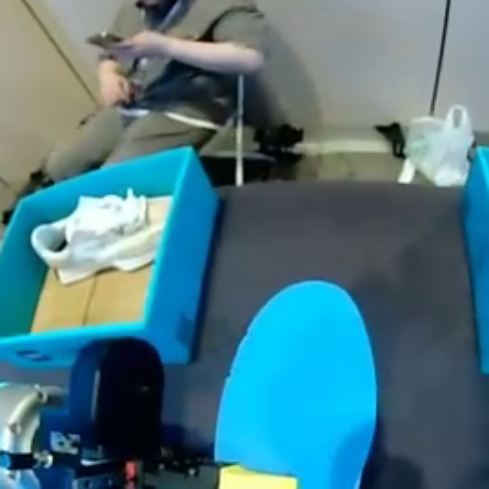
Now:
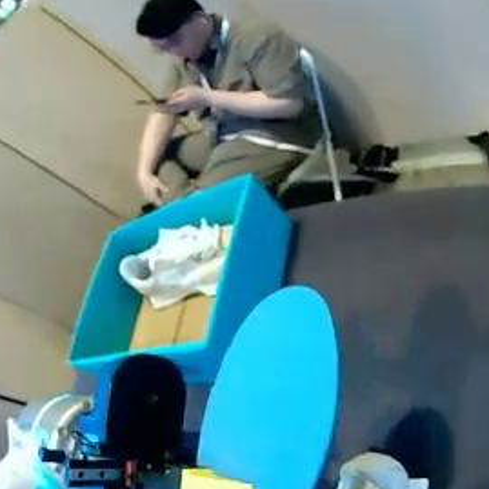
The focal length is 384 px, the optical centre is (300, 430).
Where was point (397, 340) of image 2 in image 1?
hidden
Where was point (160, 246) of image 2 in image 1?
[79, 215]
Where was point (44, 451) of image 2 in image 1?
[7, 456]
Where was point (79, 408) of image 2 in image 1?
[32, 400]
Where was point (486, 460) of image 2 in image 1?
[415, 438]
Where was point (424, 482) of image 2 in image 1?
hidden
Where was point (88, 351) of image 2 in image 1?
out of view
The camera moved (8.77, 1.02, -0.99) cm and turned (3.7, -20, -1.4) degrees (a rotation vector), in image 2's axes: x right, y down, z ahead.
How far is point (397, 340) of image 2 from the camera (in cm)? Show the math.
Match in image 1: hidden, so can't triangulate
Depth: about 48.8 cm
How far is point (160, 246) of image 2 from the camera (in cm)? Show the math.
Match in image 1: (79, 215)
Lens distortion: too large to triangulate
Depth: about 59.9 cm
